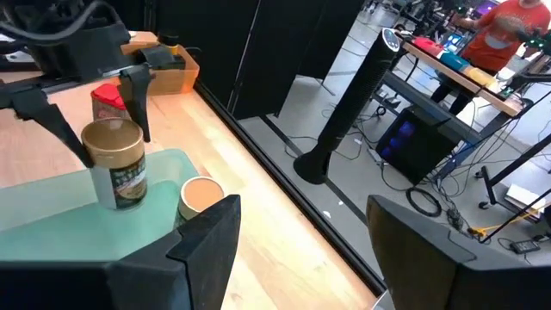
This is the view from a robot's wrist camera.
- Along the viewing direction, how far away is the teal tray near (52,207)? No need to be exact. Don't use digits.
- three hundred sixty-six millimetres
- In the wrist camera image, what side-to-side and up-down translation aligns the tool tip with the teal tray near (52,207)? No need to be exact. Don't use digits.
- left: three hundred nine millimetres, then down: one hundred thirty-six millimetres
